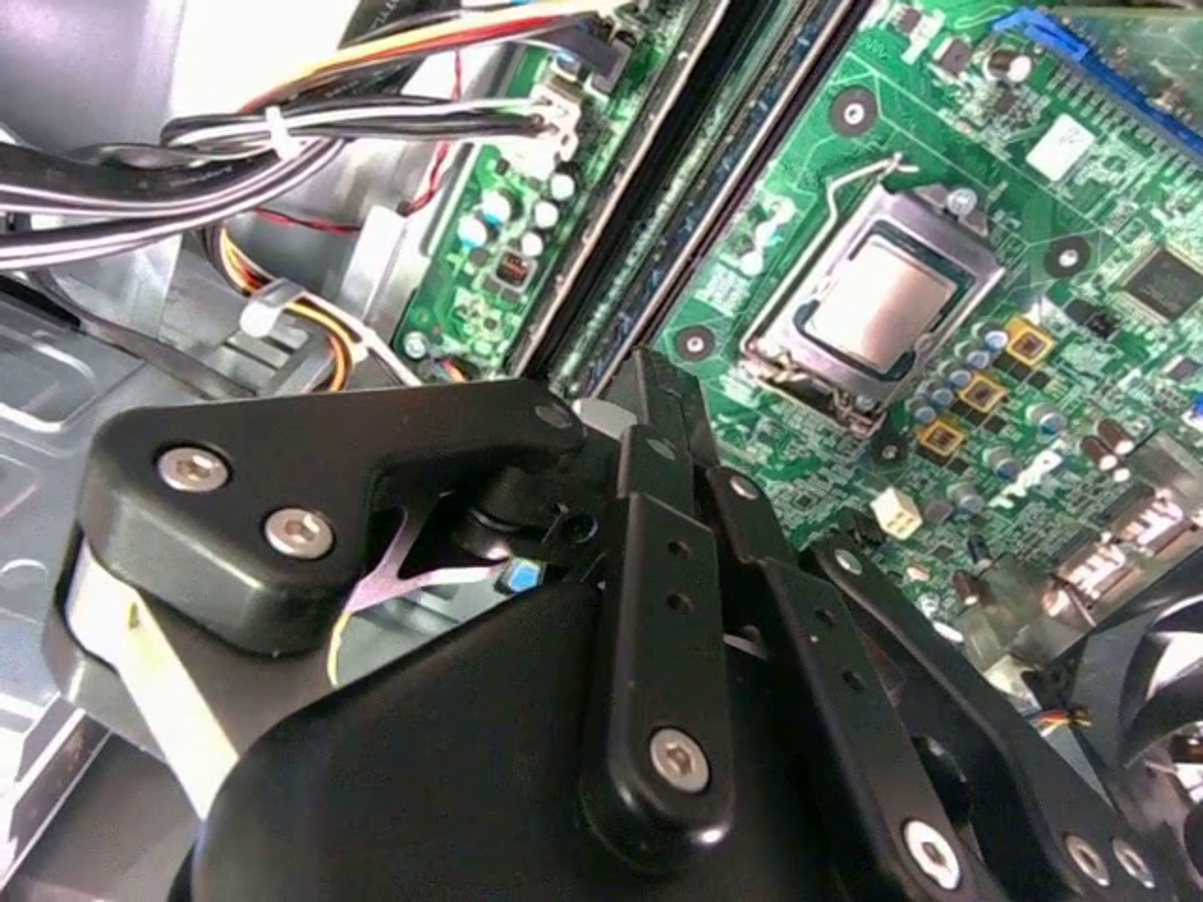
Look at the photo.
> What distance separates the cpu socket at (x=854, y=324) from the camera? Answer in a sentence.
It's roughly 21.4 cm from the lens.
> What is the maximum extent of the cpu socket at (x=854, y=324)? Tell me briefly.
Best guess, 6.6 cm.
